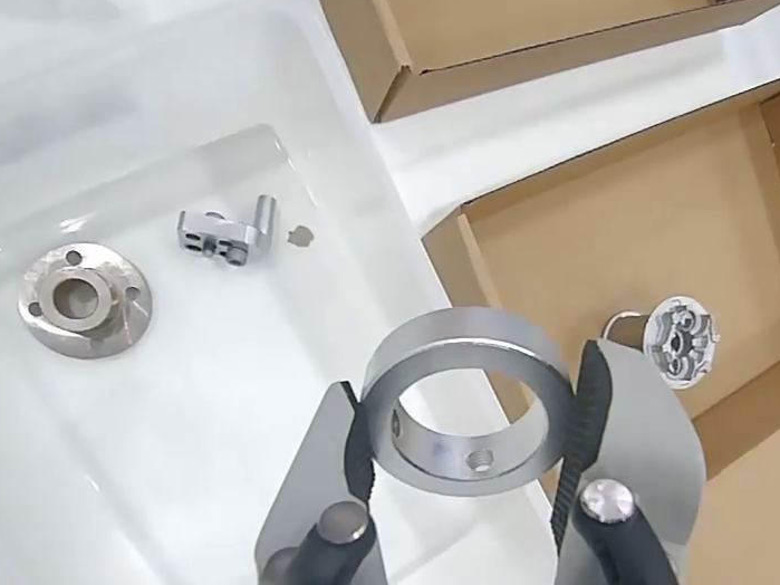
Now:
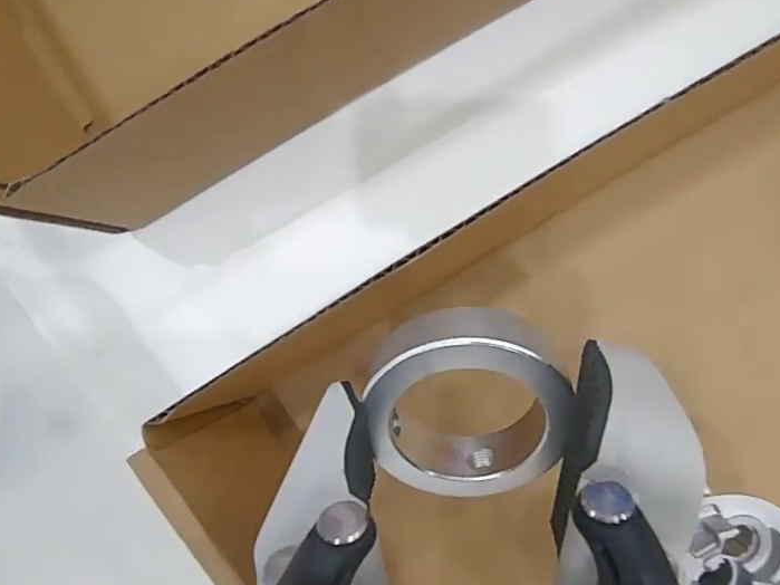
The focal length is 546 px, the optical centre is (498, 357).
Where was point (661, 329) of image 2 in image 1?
[631, 241]
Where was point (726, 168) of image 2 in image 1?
[663, 167]
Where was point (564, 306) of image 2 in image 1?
[590, 219]
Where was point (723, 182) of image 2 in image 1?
[662, 173]
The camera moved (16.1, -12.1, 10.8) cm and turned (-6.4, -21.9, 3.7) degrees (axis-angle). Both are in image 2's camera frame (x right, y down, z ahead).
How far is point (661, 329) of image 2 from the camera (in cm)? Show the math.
In image 1: (631, 241)
Lens distortion: small
Corrected for the turn = (631, 241) rotated by (6.4, 21.9, -3.7) degrees = (886, 127)
Parallax in x = 886 − 661 = 225 px
Pixels from centre = 886 − 498 = 388 px
Depth = (focal length × move right − pixels from centre × move ahead) / parallax = (546 × 16.1 − 388 × 10.8) / 225 = (8790.6 − 4190.4) / 225 = 4600.2 / 225 = 20.4 cm
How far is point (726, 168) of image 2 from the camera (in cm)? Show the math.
In image 1: (663, 167)
Lens distortion: small
Corrected for the turn = (663, 167) rotated by (6.4, 21.9, -3.7) degrees = (934, 20)
Parallax in x = 934 − 726 = 208 px
Pixels from centre = 934 − 498 = 436 px
Depth = (focal length × move right − pixels from centre × move ahead) / parallax = (546 × 16.1 − 436 × 10.8) / 208 = (8790.6 − 4708.8) / 208 = 4081.8 / 208 = 19.6 cm
